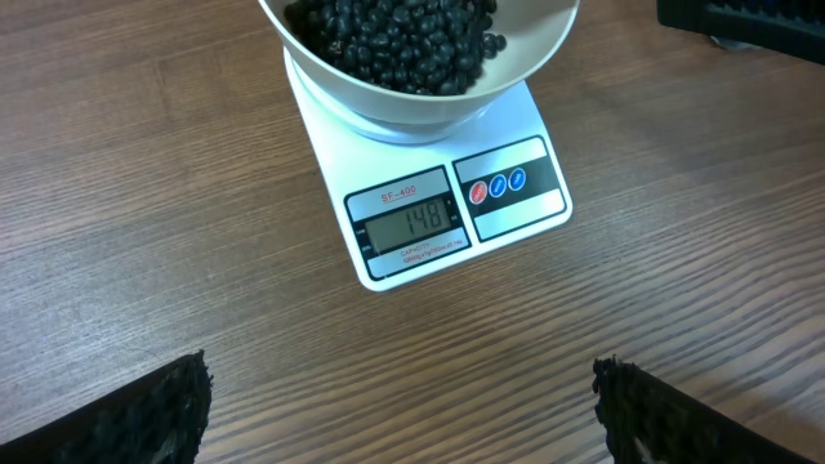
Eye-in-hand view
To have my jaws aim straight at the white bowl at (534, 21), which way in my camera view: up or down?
up

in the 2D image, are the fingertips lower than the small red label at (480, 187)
yes

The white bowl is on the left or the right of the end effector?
right

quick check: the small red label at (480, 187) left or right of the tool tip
right

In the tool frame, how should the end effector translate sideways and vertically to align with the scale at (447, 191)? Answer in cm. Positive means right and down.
(2.2, 2.1)

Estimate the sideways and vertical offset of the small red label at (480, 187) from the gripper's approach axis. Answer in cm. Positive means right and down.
(4.3, 2.1)

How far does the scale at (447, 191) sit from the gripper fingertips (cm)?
18.3

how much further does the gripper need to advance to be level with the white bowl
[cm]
20.2

